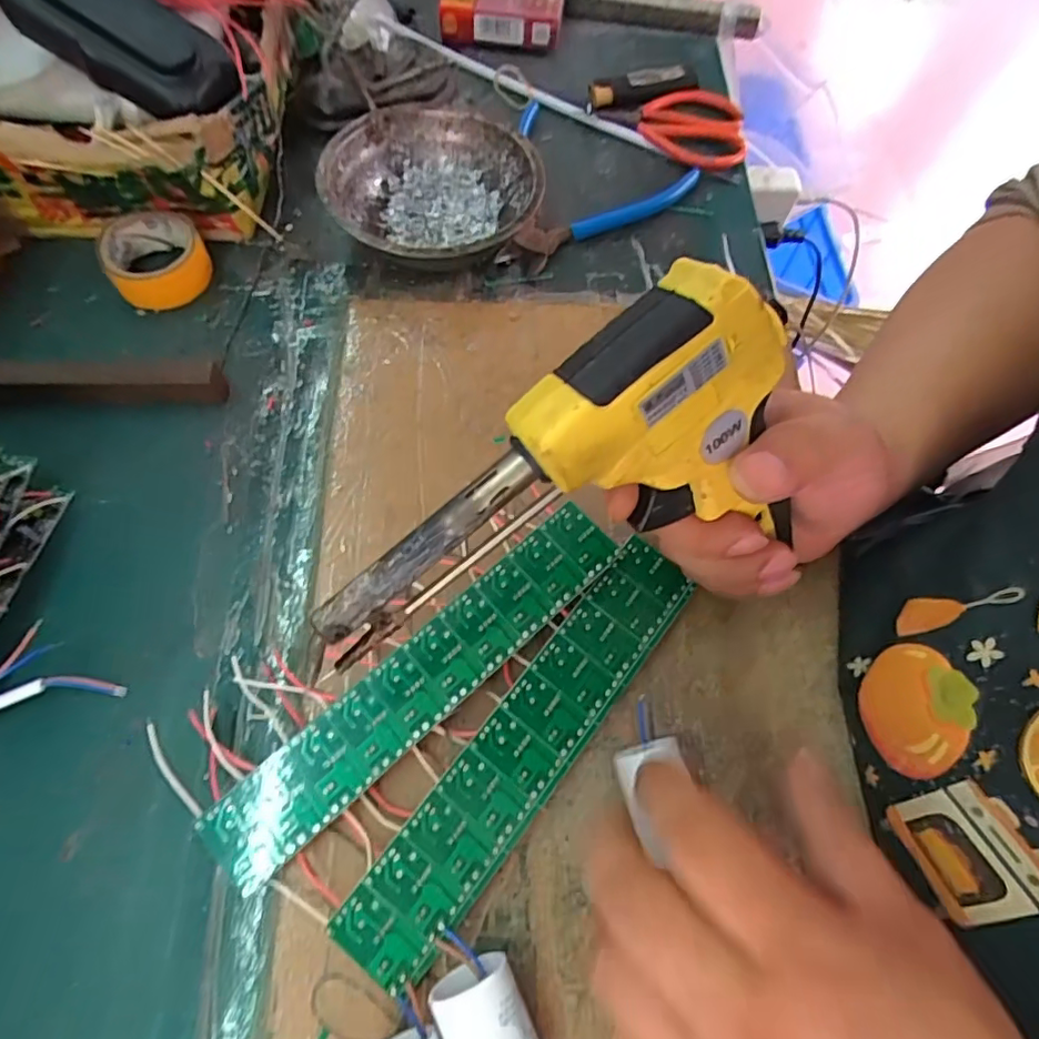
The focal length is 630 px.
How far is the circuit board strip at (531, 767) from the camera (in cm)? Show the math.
Edges: (673, 567), (361, 969)
Actual size ≈ 21.3 cm
Size in pixels = sqrt((673 - 361)^2 + (969 - 567)^2) = 509 px
Depth = focal length * actual size / size in pixels = 630 * 21.3 / 509 = 26.4 cm
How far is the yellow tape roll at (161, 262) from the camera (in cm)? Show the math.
Edges: (99, 262), (212, 262)
Actual size ≈ 6.6 cm
Size in pixels = 212 - 99 = 113 px
Depth = focal length * actual size / size in pixels = 630 * 6.6 / 113 = 36.8 cm
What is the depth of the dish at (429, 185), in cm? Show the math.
Edges: (315, 185), (545, 185)
Actual size ≈ 13.8 cm
Size in pixels = 545 - 315 = 230 px
Depth = focal length * actual size / size in pixels = 630 * 13.8 / 230 = 37.8 cm
